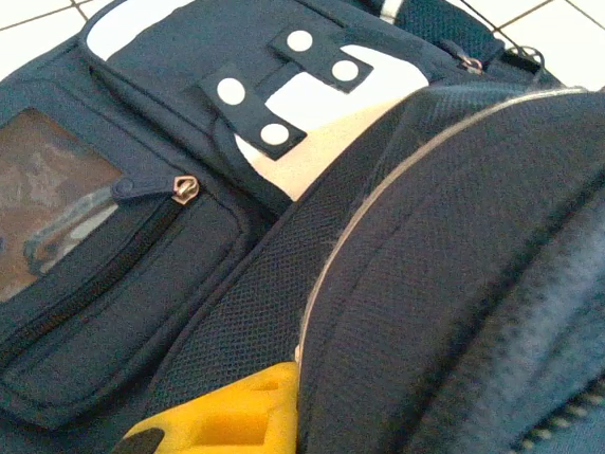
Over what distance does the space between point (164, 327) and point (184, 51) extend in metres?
0.156

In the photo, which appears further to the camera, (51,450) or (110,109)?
(110,109)

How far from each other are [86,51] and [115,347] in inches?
6.64

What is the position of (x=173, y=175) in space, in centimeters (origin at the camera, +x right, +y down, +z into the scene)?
(-6.2, -2.5, 20.3)

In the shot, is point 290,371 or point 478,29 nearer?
point 290,371

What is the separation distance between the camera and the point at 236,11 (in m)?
0.254

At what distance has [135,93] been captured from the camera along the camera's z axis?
22.5 cm

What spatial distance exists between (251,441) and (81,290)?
0.136 m

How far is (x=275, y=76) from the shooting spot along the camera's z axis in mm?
234

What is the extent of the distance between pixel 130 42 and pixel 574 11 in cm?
41.4

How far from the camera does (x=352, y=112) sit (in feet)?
0.733

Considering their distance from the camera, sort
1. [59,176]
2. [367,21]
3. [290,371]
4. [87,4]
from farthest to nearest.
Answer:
[87,4], [367,21], [59,176], [290,371]

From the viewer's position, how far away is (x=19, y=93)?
0.729 ft

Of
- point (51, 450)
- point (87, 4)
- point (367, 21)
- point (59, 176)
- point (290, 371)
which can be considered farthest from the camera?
point (87, 4)

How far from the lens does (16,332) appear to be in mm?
165

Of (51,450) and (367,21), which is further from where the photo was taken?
(367,21)

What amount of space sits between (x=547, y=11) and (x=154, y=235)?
1.396 ft

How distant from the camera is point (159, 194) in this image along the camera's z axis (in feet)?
0.644

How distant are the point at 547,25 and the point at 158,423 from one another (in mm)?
468

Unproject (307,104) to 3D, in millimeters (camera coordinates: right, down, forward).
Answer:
(3, -66, 226)

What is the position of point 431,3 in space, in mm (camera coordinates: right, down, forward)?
(86, -150, 281)

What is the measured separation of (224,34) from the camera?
244mm

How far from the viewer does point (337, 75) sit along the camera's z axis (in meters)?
0.234
